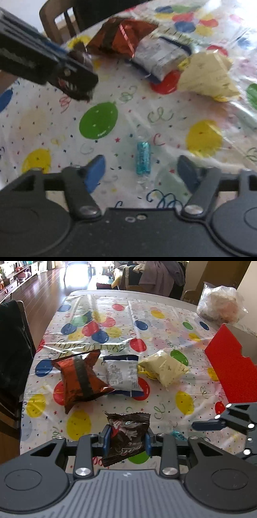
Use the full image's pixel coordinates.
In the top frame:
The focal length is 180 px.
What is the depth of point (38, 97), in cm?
23.1
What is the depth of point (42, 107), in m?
0.222
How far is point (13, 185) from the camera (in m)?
0.062
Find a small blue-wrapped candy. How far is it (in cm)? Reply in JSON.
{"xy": [143, 157], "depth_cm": 17.6}
